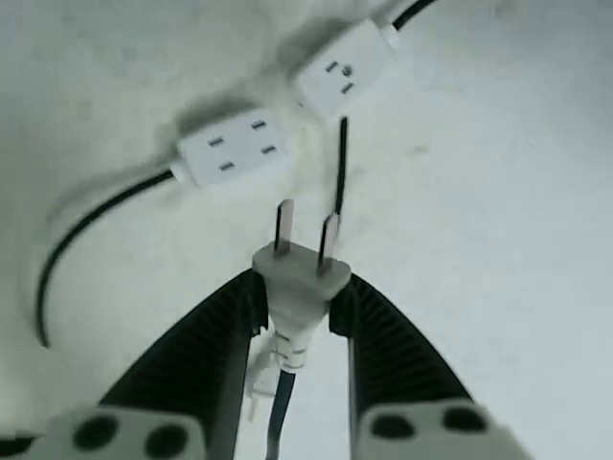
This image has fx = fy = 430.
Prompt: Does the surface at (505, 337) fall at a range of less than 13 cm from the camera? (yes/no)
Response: no

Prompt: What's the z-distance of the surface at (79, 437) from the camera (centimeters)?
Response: 7.0 cm

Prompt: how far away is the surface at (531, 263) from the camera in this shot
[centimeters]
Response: 28.2 cm

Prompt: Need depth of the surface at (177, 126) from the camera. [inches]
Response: 9.1 in

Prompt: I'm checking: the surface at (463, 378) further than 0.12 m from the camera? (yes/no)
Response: yes

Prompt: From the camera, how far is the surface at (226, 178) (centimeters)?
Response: 22.4 cm

